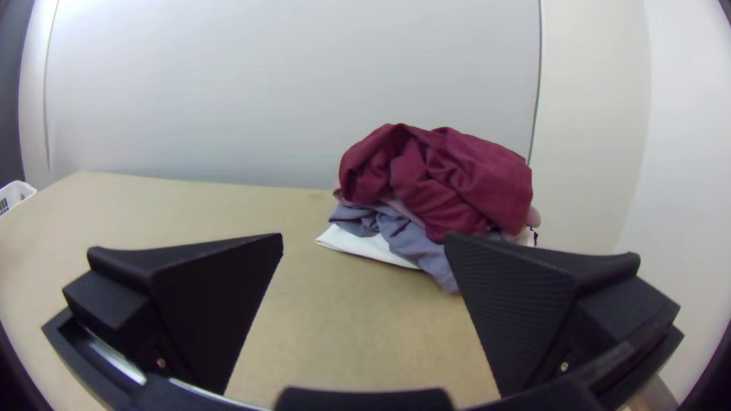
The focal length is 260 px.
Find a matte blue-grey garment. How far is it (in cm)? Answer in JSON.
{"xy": [366, 221], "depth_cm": 33.7}
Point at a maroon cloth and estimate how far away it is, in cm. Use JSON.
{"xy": [455, 176], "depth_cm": 26.6}
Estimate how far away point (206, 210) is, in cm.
41.1
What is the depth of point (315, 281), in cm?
28.2
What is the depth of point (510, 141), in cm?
65.3
